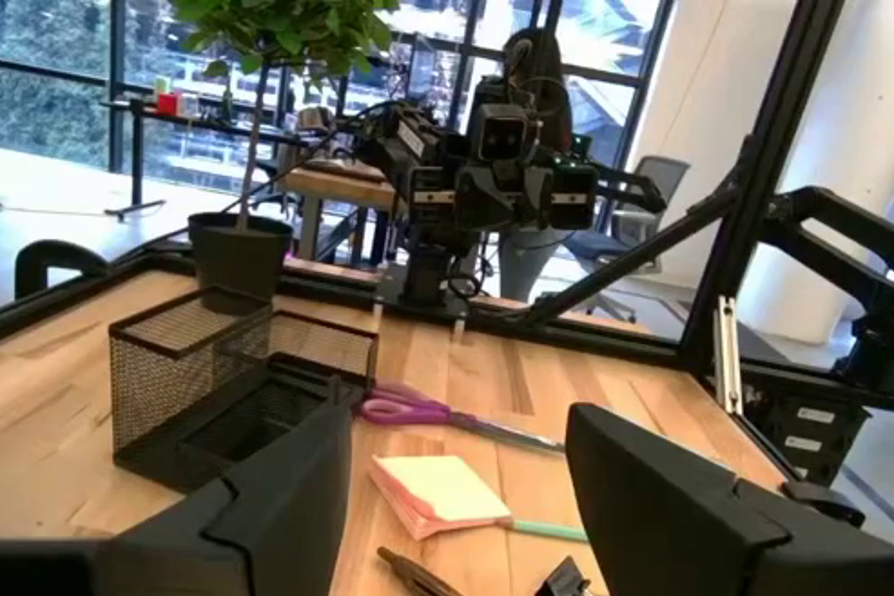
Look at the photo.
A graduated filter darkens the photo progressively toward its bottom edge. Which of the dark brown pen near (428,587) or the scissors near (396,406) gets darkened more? the dark brown pen
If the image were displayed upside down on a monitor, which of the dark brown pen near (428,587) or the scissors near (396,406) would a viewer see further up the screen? the dark brown pen
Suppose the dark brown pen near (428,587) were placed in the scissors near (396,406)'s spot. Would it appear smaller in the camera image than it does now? yes
